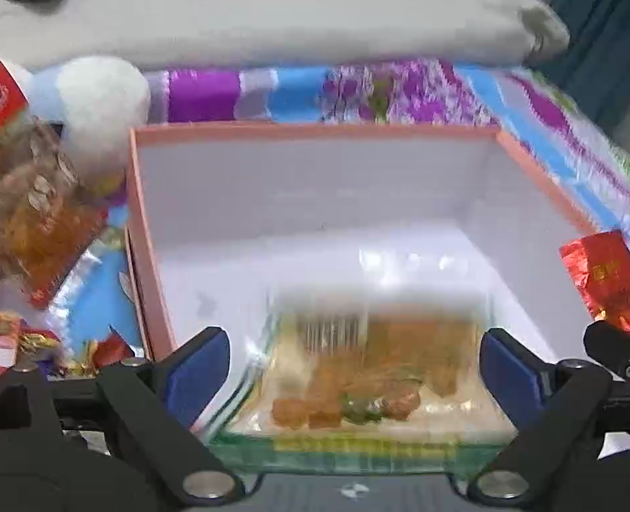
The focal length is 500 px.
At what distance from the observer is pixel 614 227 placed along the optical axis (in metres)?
0.59

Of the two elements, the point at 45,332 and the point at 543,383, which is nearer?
the point at 543,383

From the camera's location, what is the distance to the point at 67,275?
0.34 metres

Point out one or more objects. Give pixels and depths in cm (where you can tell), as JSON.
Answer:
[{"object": "floral bedspread", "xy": [592, 142], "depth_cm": 77.4}, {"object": "clear snack pack", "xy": [379, 375]}]

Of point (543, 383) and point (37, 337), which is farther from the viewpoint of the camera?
point (37, 337)

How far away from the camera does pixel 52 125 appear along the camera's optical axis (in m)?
0.33

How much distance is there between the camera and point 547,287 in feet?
1.35

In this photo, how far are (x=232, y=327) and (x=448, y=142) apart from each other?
239 mm

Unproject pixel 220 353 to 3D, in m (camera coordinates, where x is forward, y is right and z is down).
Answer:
(0.129, -0.025, 0.026)

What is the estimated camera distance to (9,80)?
0.29m

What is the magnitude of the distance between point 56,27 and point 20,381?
542 millimetres

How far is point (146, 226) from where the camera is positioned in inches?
9.77

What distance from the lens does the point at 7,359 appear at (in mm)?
247

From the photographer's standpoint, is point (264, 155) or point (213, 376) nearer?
point (213, 376)

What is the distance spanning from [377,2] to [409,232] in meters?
0.44

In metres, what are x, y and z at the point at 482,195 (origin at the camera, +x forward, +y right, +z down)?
(0.466, 0.162, -0.058)

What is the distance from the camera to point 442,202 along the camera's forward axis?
47.7 cm
